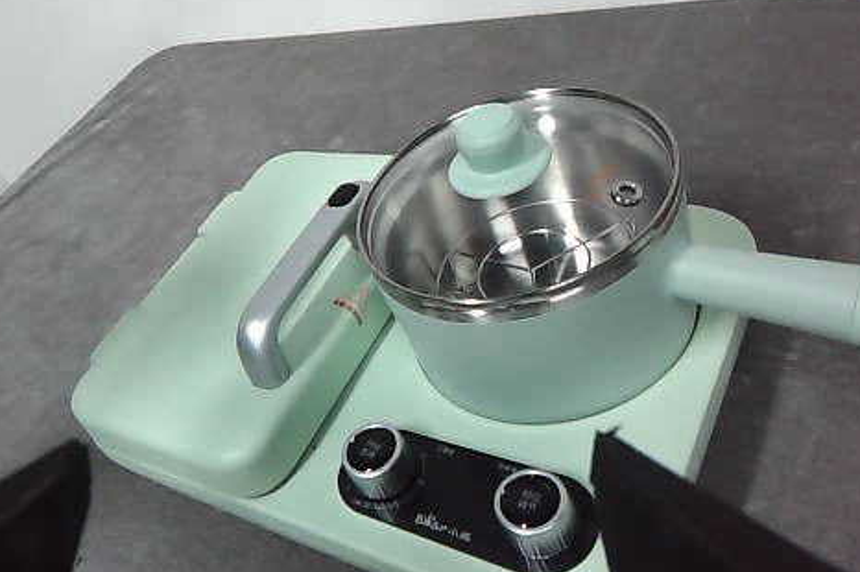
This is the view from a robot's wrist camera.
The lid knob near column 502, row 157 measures 4.4 cm across.
